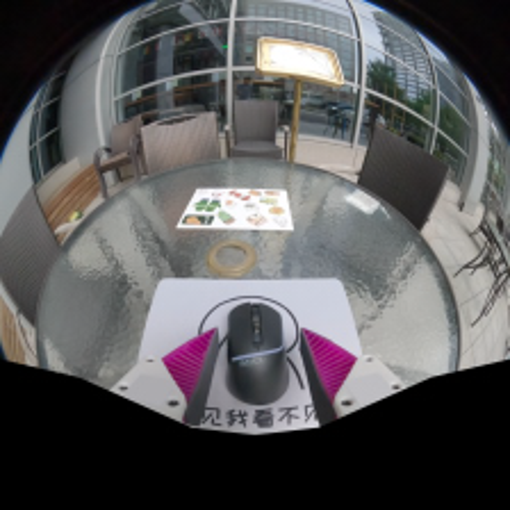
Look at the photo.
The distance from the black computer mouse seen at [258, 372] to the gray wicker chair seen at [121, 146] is 308.6 cm.
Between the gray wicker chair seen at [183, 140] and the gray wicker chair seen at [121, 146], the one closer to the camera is the gray wicker chair seen at [183, 140].
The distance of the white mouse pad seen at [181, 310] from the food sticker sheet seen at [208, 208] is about 23.4 cm.
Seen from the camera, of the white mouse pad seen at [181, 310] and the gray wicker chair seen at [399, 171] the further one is the gray wicker chair.
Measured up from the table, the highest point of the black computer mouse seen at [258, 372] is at 4.4 cm.
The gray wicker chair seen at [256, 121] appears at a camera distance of 196.3 cm.
